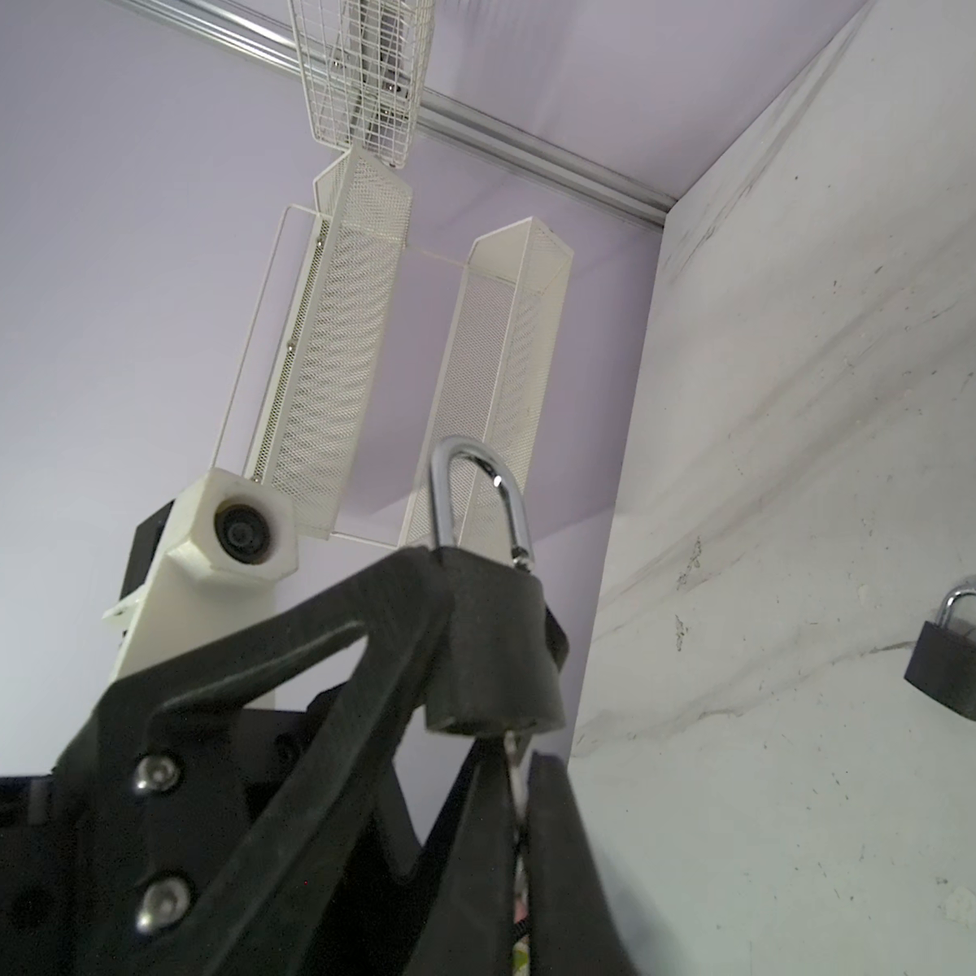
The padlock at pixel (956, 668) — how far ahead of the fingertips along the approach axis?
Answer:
Roughly 11.1 centimetres
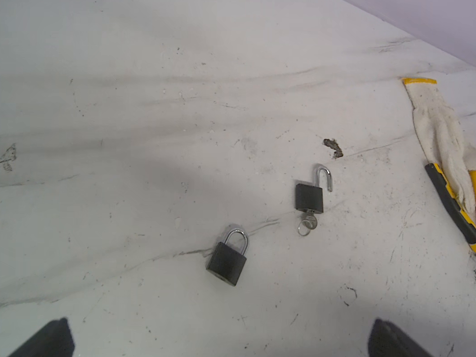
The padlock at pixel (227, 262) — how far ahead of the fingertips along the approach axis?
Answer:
Roughly 16.5 centimetres
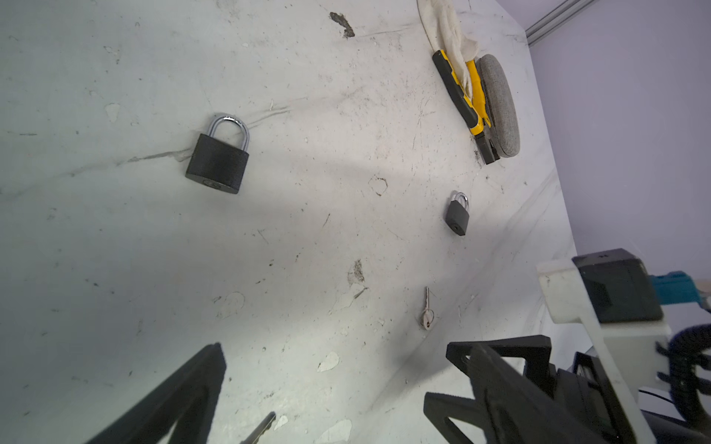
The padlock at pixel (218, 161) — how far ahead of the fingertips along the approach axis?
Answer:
Roughly 10.2 centimetres
